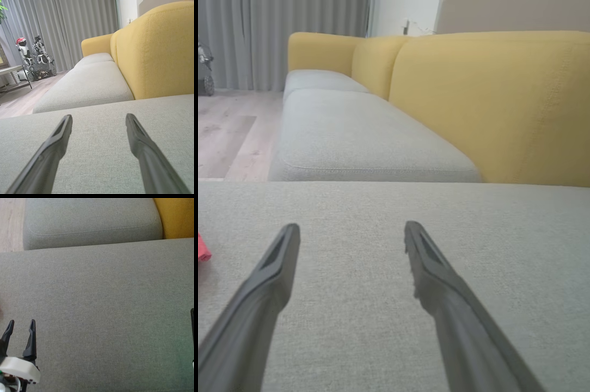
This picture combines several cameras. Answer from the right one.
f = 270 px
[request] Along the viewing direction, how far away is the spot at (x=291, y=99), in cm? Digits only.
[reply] 120.6
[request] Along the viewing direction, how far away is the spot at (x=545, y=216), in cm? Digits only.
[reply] 44.7
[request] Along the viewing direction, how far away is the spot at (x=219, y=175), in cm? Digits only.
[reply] 114.8
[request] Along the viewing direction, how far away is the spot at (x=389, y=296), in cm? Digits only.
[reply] 25.2
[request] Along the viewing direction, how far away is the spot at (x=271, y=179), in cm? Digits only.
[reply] 62.7
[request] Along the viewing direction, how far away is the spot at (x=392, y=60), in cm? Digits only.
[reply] 161.4
